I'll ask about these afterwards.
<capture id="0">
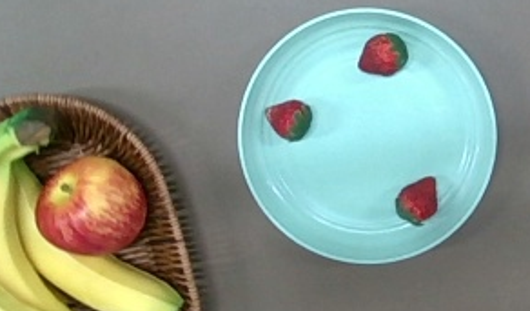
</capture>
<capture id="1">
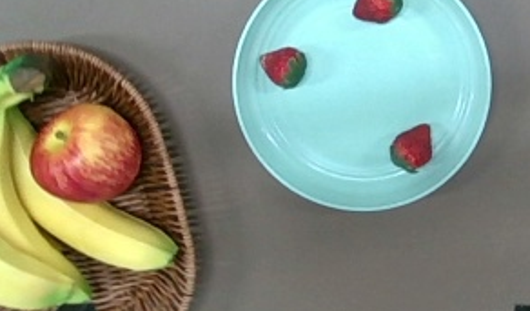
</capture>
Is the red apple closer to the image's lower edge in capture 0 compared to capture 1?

Yes.

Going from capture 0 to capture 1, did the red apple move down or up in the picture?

Up.

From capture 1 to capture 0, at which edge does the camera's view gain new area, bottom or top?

Top.

